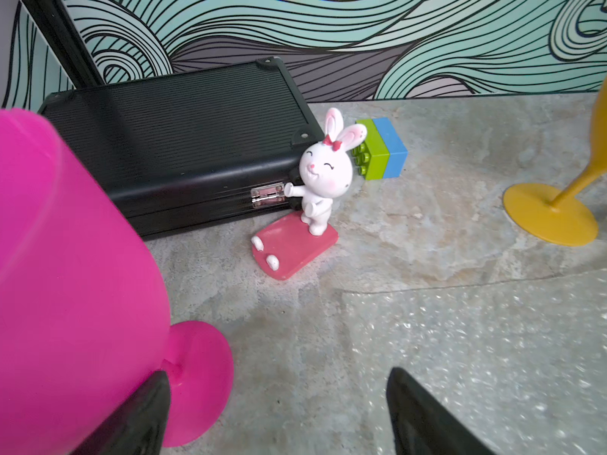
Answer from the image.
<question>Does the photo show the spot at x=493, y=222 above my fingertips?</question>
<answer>yes</answer>
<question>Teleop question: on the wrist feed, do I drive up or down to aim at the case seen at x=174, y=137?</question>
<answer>up</answer>
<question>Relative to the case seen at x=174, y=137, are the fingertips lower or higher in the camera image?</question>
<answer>lower</answer>
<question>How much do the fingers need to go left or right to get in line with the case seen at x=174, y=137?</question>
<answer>99 millimeters to the left</answer>
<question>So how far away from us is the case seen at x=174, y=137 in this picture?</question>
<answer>247 millimeters</answer>
